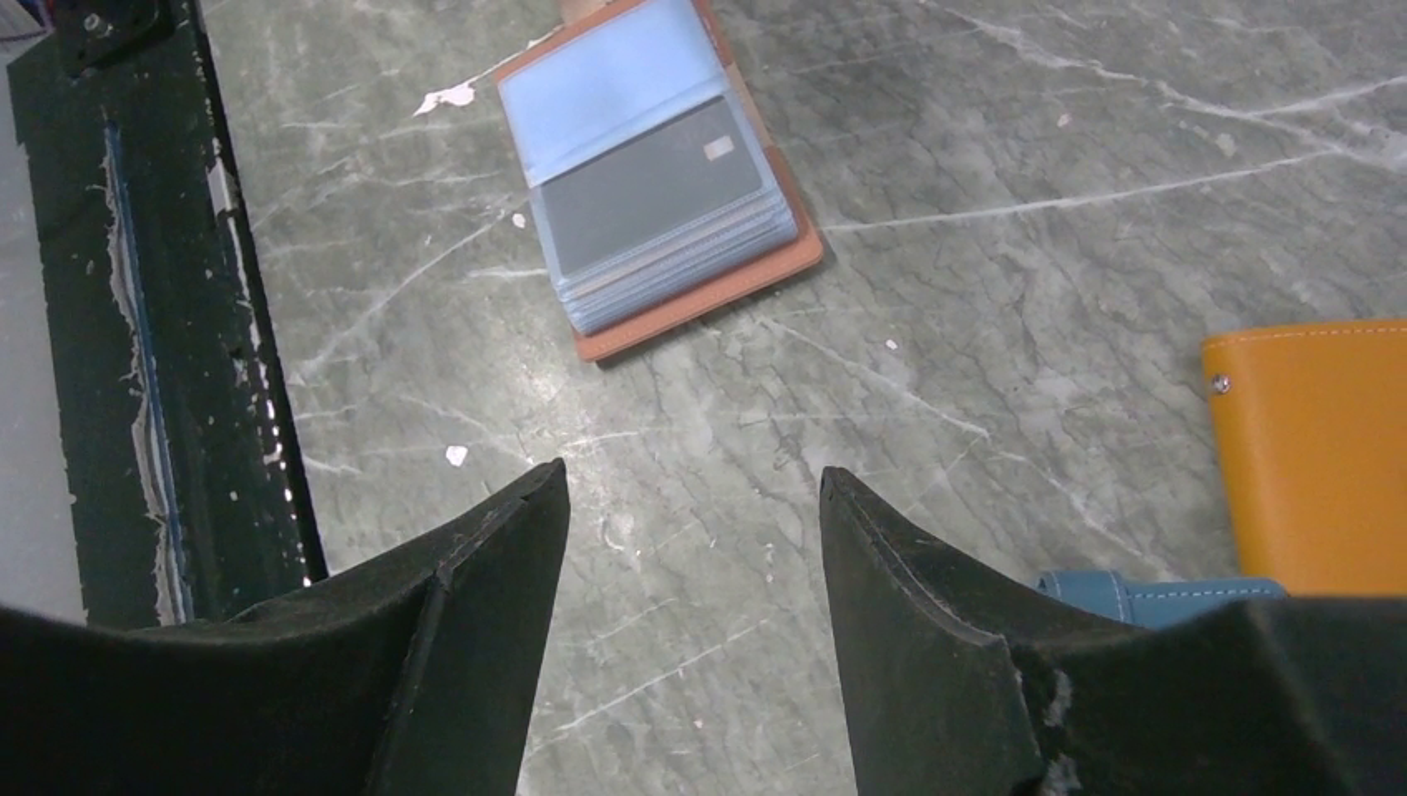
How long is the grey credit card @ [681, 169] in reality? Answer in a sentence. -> It's about 8.5 centimeters long.
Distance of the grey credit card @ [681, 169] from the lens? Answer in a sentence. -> I'd say 28.3 centimeters.
